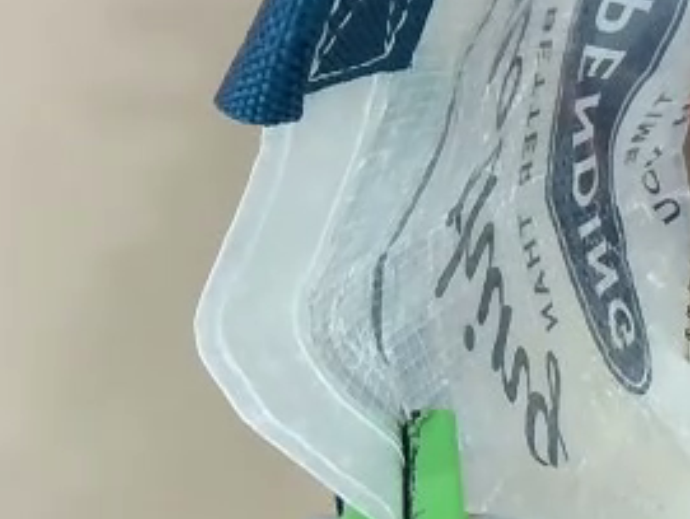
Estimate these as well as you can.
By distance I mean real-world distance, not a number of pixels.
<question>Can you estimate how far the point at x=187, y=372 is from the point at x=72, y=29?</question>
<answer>14.2 centimeters.</answer>
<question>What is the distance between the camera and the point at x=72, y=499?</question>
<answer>37.9 centimeters.</answer>
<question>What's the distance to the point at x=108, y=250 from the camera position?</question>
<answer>35.4 centimeters.</answer>
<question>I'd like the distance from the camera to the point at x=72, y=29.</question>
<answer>33.7 centimeters.</answer>
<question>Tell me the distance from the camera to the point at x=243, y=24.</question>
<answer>33.3 centimeters.</answer>
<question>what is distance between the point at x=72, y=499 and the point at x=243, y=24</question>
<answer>21.2 centimeters.</answer>
